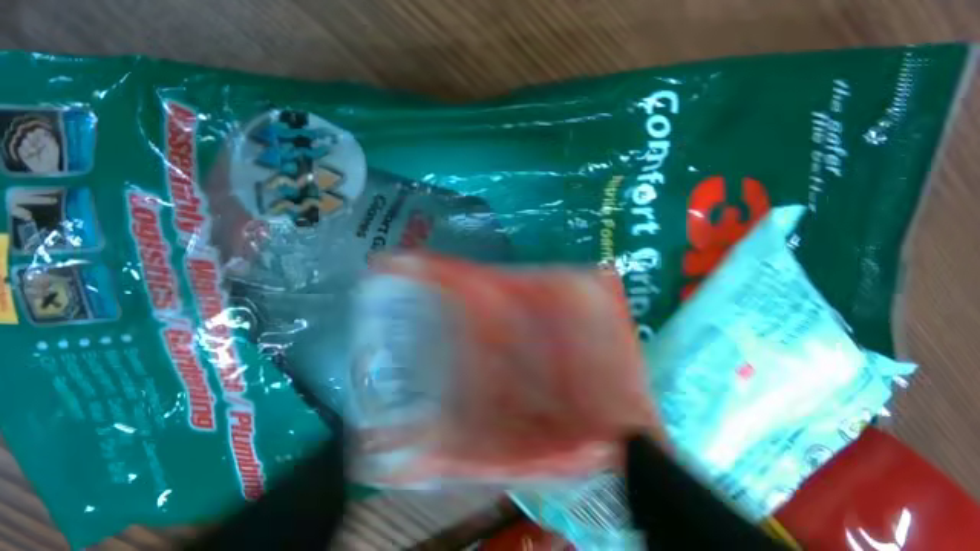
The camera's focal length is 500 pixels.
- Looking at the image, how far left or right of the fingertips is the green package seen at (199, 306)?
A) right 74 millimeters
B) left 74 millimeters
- B) left 74 millimeters
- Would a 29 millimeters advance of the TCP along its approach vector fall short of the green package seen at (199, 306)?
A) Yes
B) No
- A) Yes
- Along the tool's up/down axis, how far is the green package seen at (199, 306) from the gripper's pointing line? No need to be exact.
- up 10 millimeters
